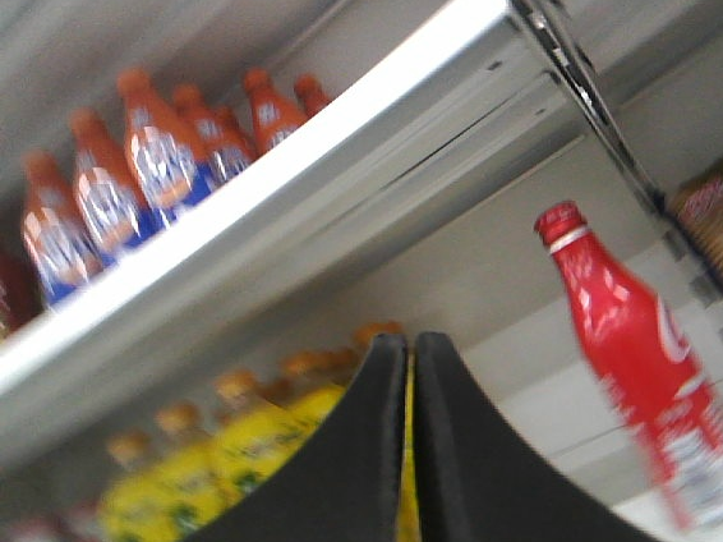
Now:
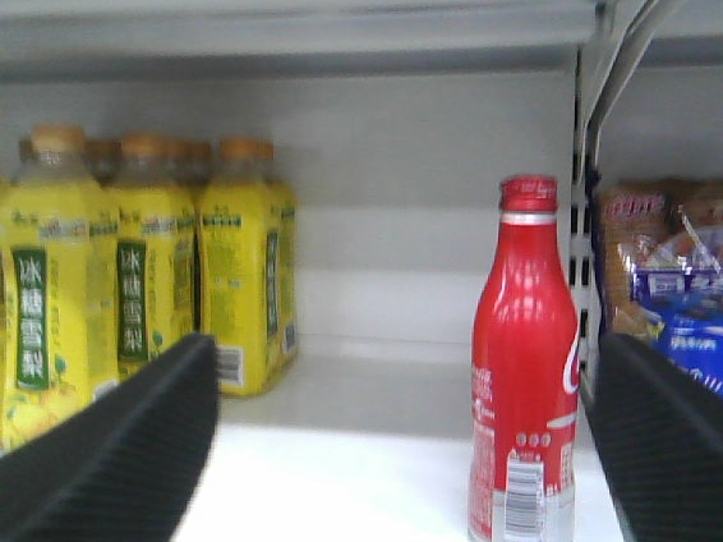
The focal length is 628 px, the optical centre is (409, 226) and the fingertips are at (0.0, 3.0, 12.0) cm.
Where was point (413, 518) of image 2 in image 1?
out of view
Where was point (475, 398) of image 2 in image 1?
[617, 408]
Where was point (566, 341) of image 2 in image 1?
[648, 313]
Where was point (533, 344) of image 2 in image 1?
[623, 331]
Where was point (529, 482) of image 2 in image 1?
[691, 455]
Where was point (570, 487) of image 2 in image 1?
out of view
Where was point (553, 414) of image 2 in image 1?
[676, 384]
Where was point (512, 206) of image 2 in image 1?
[550, 237]
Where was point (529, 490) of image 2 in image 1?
[695, 462]
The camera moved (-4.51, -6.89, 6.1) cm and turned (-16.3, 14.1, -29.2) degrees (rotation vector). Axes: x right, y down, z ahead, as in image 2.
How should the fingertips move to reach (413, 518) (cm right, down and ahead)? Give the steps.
In image 1: out of view, so can't triangulate
Depth ≈ 35.3 cm
Right of the camera ≈ 0.2 cm
Down from the camera ≈ 16.2 cm
From the fingertips = (right, down, depth) − fingertips = (0.2, 16.2, 35.3) − (0.0, 3.0, 12.0) = (0.2, 13.2, 23.3) cm
Between the fingers? no
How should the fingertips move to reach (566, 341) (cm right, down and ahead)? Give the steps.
In image 1: (648, 313)
Lens distortion: small
Without the rotation = (648, 313) rotated by (16.3, -14.1, 29.2) degrees = (462, 201)
Disparity in y = 201 − 341 = -140 px
Pixels from centre = 201 − 226 = -25 px
Depth = (focal length × move down − pixels from centre × move ahead) / disparity = (628 × (-6.89) − (-25) × 6.1) / (-140) = (-4326.92 − (-152.5)) / (-140) = -4174.42 / (-140) = 29.8 cm
Right of the camera = (x − centre x) × depth / focal length = (566 − 409) × 29.8 / 628 = 7.5 cm
Down from the camera = (y − centre y) × depth / focal length = (341 − 226) × 29.8 / 628 = 5.5 cm
From the fingertips = (right, down, depth) − fingertips = (7.5, 5.5, 29.8) − (0.0, 3.0, 12.0) = (7.5, 2.5, 17.8) cm
Between the fingers? no
